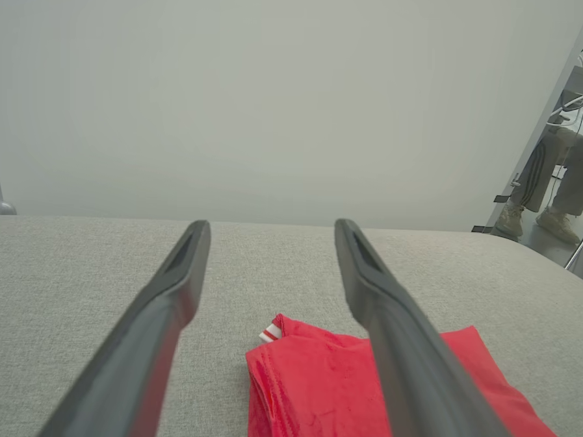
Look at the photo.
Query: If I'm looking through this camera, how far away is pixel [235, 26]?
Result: 21.7 inches.
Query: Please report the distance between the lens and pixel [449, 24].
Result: 24.8 inches.
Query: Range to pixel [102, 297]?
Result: 11.5 inches.
